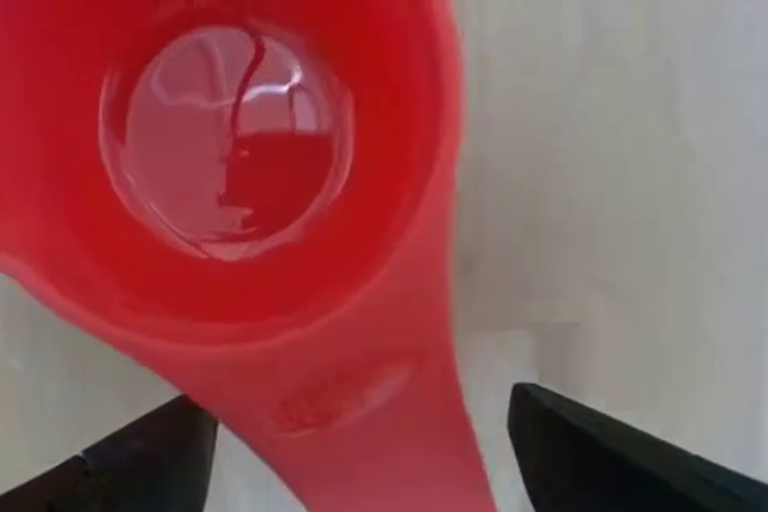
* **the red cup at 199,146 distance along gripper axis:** 2.3 centimetres
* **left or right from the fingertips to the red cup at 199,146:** left
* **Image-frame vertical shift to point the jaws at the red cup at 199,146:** up
